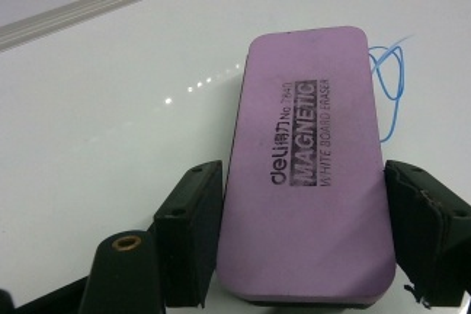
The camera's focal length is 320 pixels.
**Could you estimate how far the purple magnetic eraser is from the camera? (Unit: cm)**
8.6 cm.

**What's the actual width across the purple magnetic eraser? (Unit: cm)**
4.7 cm.

